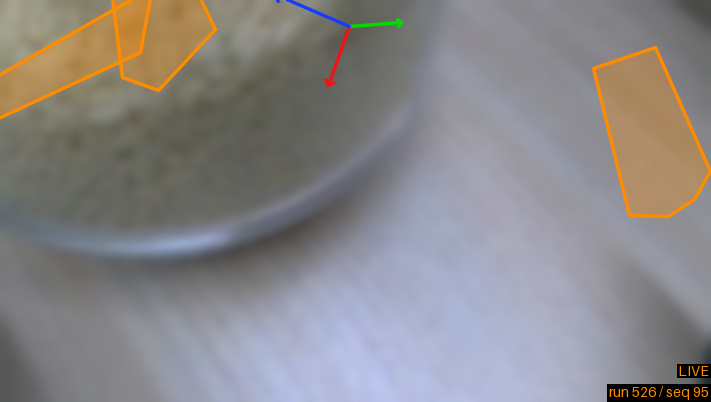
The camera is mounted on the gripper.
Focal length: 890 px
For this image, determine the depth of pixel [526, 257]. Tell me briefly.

Measured from the camera, pixel [526, 257] is 13.4 cm away.

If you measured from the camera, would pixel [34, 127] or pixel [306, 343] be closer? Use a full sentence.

From the camera's viewpoint, the closer of pixel [34, 127] and pixel [306, 343] is pixel [34, 127].

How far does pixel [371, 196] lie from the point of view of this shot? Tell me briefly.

The picture puts pixel [371, 196] at a depth of 13.5 cm.

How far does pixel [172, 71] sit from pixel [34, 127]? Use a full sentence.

The vector from pixel [34, 127] to pixel [172, 71] has a length of 1.8 cm.

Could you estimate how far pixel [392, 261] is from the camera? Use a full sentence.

Relative to the camera, pixel [392, 261] sits at a depth of 13.1 cm.

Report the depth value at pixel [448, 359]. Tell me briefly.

The range from the camera to pixel [448, 359] is 12.6 cm.

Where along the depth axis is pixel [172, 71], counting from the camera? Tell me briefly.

Pixel [172, 71] appears at a camera distance of 9.3 cm.

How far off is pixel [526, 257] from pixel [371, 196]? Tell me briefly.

The straight-line distance between pixel [371, 196] and pixel [526, 257] is 2.4 cm.

